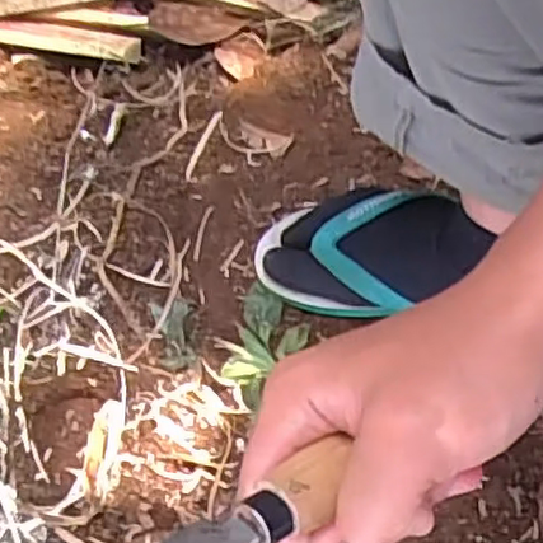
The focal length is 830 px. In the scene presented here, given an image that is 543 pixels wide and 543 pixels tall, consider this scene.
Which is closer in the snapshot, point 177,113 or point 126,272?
point 126,272

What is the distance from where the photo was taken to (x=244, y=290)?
2.234ft

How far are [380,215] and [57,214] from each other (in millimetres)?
278

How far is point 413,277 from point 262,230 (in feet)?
0.524

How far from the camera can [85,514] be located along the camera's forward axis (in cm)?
64.0

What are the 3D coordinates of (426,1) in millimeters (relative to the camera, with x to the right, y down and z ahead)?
(78, -134, 428)

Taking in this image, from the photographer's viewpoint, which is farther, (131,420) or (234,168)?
(234,168)

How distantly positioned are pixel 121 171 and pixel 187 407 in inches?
8.88

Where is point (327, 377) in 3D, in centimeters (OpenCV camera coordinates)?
(1.8, 3.4, 26.4)

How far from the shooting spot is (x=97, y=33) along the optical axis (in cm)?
90.3

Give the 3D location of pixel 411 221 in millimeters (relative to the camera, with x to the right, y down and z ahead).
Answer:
(106, -37, 633)

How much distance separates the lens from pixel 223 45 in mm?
884

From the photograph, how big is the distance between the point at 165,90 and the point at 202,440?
1.196 ft

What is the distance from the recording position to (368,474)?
23.4 cm

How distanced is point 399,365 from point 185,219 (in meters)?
0.488

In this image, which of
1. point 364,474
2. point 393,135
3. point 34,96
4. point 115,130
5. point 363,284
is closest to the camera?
point 364,474

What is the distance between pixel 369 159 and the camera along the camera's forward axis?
734 millimetres

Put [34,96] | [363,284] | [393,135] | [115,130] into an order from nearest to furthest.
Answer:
[393,135]
[363,284]
[115,130]
[34,96]

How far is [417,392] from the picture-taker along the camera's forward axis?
240 mm

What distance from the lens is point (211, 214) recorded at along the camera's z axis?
2.378 ft

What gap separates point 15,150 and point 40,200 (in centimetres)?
6.0

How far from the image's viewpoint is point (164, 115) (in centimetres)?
81.3

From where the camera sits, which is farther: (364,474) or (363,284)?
(363,284)
